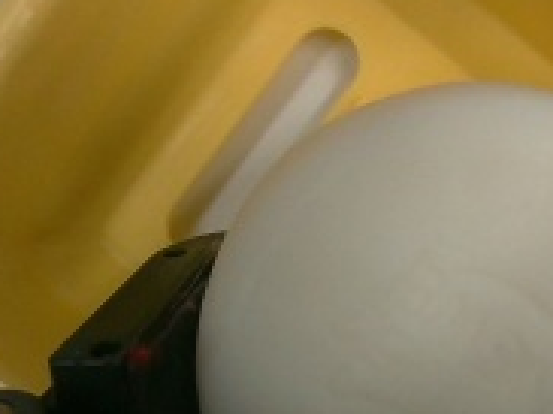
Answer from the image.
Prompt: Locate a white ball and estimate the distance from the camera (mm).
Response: x=485, y=349, 60 mm

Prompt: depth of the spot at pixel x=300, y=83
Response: 108 mm

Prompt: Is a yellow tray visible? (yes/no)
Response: yes

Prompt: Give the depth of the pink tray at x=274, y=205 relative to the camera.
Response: pink tray not found

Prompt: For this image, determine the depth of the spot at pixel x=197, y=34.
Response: 105 mm

